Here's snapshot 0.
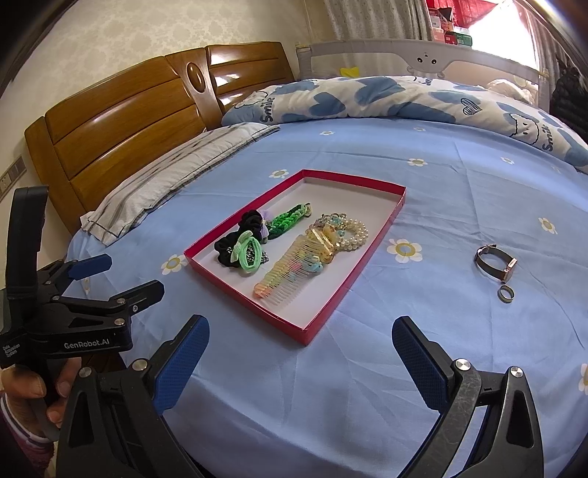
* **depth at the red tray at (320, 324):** 19.6 cm.
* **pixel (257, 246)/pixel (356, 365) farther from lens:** Pixel (257, 246).
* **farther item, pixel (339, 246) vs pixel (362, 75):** Pixel (362, 75).
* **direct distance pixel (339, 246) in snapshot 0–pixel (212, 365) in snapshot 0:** 19.6 cm.
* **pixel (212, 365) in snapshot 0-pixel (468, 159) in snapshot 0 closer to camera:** Pixel (212, 365) in snapshot 0.
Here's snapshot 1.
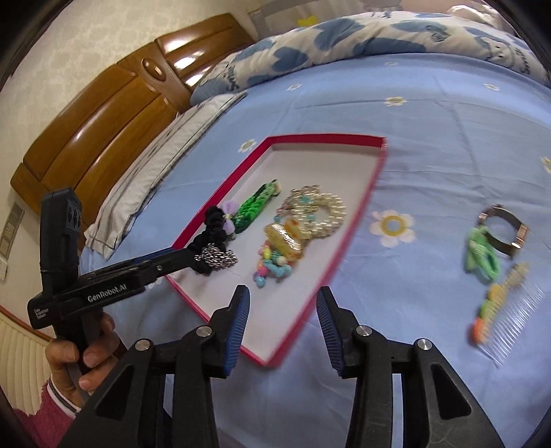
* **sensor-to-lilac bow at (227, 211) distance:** 26.8 cm.
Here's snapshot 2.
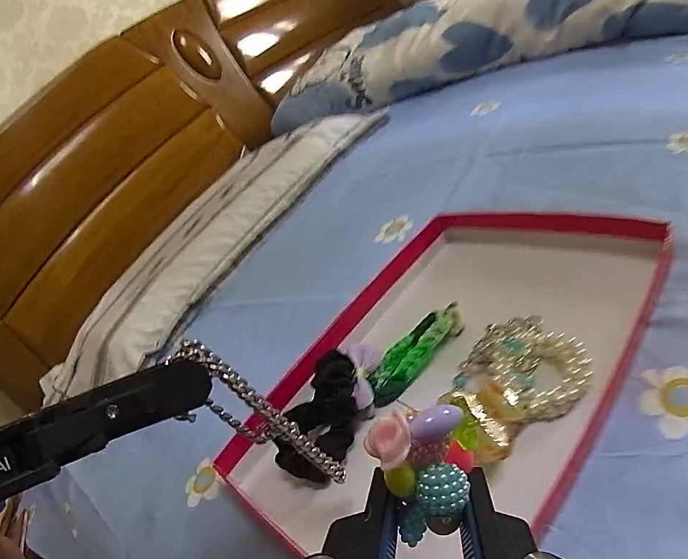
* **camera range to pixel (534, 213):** 32.1 cm.
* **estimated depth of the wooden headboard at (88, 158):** 88.6 cm.
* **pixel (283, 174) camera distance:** 75.2 cm.
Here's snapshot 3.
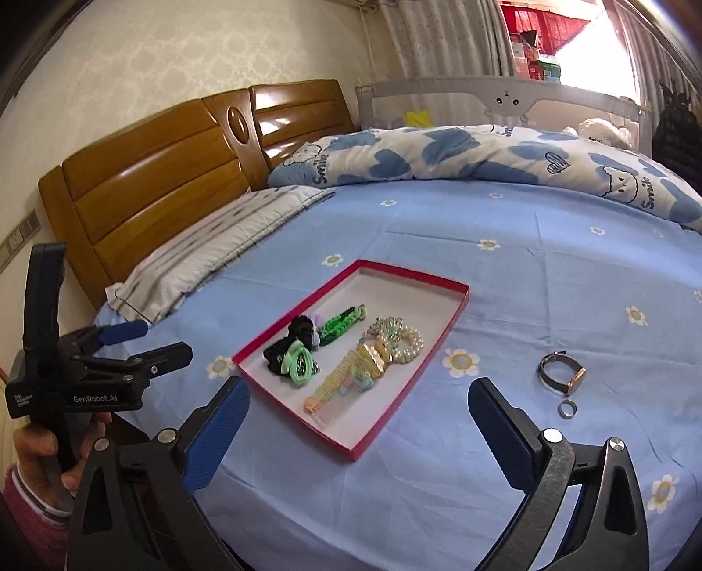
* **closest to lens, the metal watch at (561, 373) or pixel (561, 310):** The metal watch at (561, 373).
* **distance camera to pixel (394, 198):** 76.1 cm.
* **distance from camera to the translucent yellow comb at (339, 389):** 29.4 cm.
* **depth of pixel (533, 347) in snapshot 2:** 23.8 cm.
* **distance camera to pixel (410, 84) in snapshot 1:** 31.9 cm.
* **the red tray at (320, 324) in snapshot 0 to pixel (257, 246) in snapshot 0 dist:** 13.4 cm.
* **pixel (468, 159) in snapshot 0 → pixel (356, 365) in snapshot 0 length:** 56.1 cm.
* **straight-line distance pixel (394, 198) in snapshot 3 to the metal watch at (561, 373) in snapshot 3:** 65.8 cm.
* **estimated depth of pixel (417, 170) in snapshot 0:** 40.8 cm.
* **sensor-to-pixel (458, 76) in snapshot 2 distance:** 81.5 cm.
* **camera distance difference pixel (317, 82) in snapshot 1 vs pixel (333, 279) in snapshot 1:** 30.5 cm.
